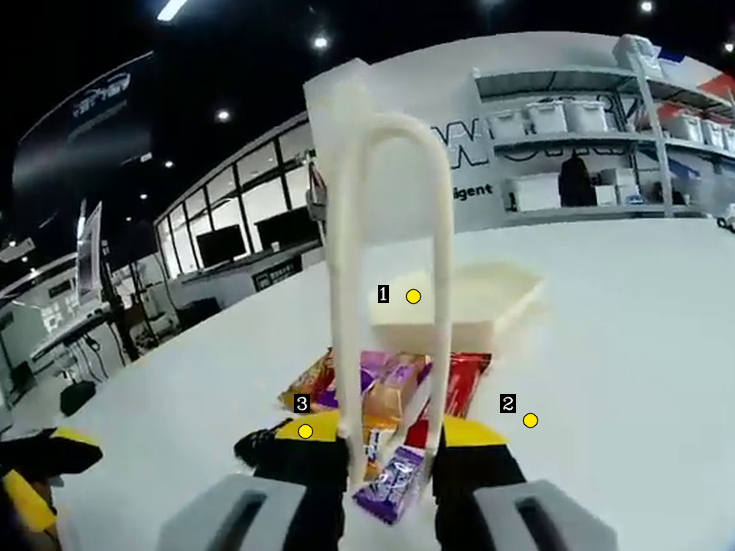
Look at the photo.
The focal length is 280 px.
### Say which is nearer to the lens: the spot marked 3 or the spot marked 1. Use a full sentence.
Depth-wise, of the spot marked 3 and the spot marked 1, the nearer is the spot marked 3.

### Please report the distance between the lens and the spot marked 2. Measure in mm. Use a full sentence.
The z-distance from the camera to the spot marked 2 is 130 mm.

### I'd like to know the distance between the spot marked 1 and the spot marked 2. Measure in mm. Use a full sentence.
The Euclidean distance from the spot marked 1 to the spot marked 2 measures 244 mm.

